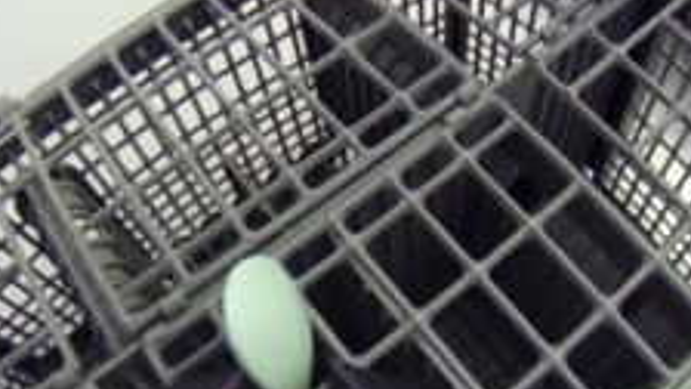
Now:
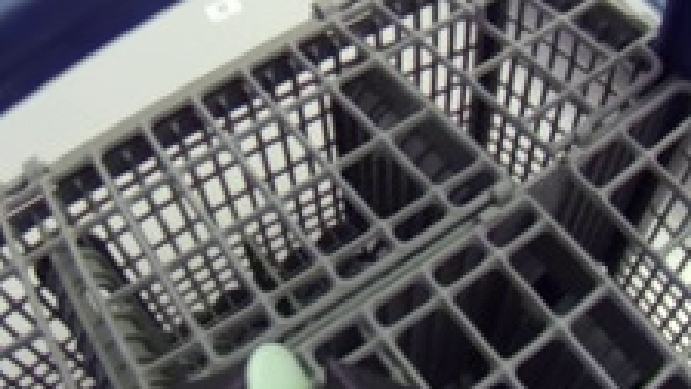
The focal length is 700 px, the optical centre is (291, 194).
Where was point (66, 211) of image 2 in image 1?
[40, 145]
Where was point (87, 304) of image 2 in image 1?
[65, 235]
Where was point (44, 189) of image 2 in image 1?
[16, 126]
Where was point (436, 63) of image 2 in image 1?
out of view
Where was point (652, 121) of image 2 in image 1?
[623, 18]
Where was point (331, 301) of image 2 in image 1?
[300, 210]
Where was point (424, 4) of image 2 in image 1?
out of view
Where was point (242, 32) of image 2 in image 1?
out of view
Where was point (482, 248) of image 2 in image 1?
[450, 150]
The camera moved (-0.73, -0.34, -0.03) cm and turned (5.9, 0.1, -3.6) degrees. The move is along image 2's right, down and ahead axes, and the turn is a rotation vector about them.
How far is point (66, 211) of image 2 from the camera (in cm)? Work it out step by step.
Match in image 1: (40, 145)
Lens distortion: too large to triangulate
Depth ≈ 16.0 cm
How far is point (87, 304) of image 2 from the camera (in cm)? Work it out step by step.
Match in image 1: (65, 235)
Lens distortion: too large to triangulate
Depth ≈ 15.7 cm
